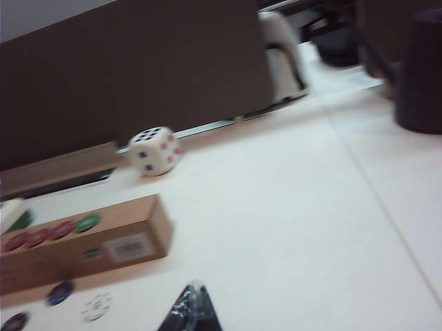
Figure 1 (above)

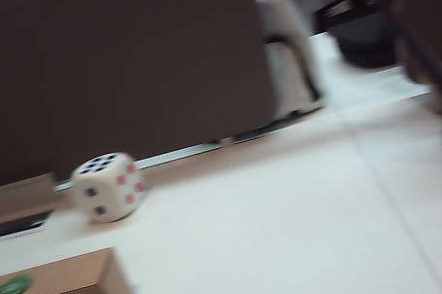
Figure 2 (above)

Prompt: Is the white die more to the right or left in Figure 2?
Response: Left.

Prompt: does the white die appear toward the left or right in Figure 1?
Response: Left.

